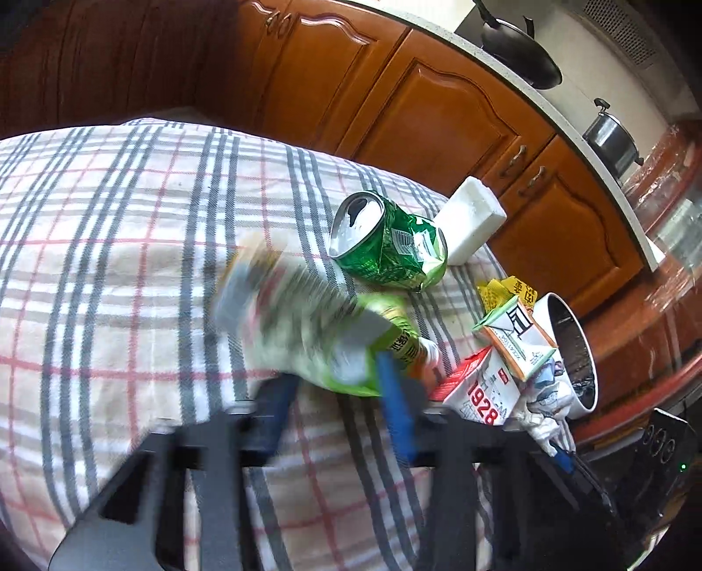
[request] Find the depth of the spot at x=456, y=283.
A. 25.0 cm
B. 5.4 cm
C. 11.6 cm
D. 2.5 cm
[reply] A.
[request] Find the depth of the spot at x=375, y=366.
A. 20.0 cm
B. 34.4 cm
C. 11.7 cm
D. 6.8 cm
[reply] C.
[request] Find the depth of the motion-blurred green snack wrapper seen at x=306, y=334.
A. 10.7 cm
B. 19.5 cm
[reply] A.
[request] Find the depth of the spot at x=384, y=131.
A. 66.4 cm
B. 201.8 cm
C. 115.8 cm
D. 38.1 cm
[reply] A.
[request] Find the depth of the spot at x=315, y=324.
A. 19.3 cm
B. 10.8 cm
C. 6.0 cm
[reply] B.
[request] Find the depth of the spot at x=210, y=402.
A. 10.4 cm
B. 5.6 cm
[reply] A.
